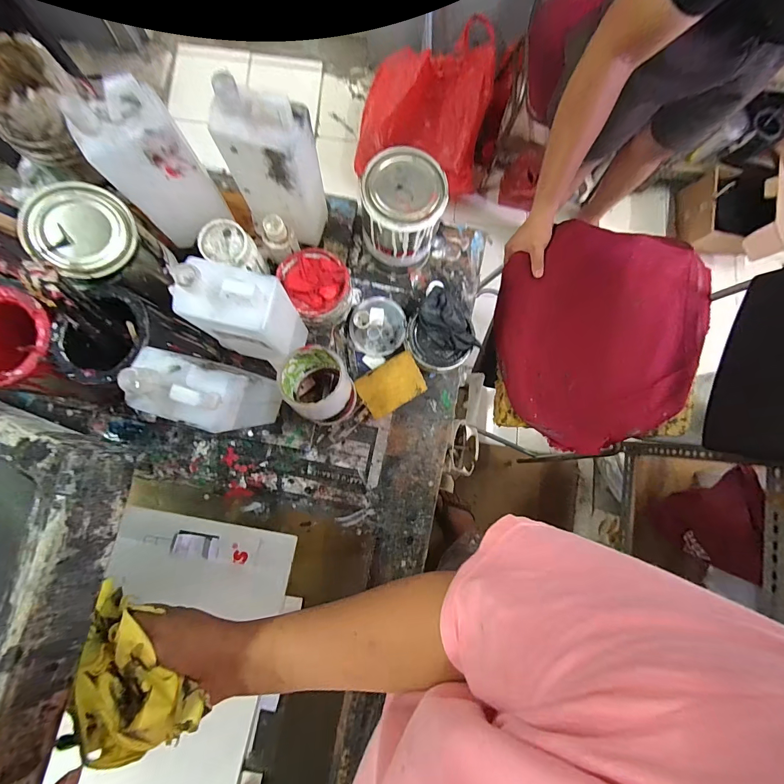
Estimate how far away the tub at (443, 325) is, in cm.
55.3
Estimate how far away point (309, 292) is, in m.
0.496
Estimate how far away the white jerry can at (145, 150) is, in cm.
44.8
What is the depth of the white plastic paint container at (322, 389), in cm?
50.4
